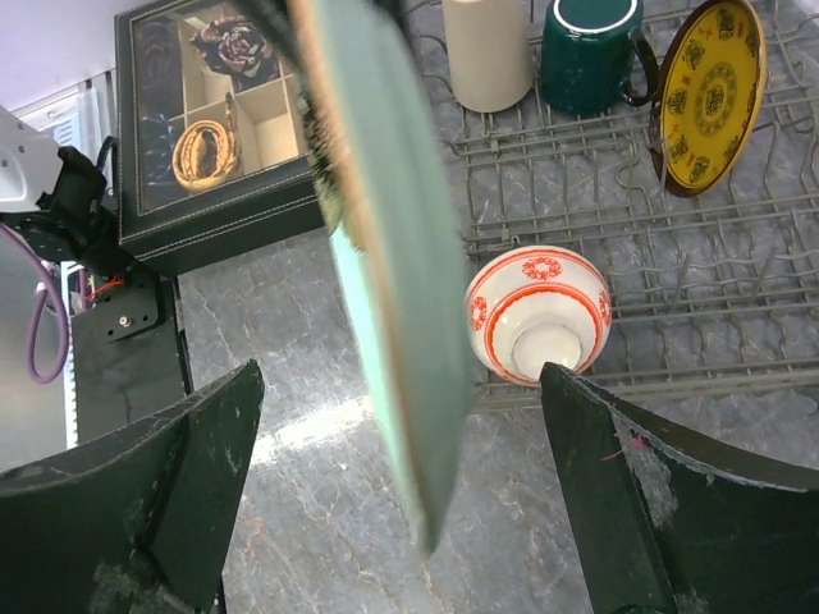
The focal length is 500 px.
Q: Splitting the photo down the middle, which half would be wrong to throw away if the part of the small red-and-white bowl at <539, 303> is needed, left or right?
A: Right.
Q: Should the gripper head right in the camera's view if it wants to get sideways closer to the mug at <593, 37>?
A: Yes.
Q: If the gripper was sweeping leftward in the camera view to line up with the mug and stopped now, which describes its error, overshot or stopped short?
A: Overshot.
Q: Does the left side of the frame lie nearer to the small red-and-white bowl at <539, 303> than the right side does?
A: No.
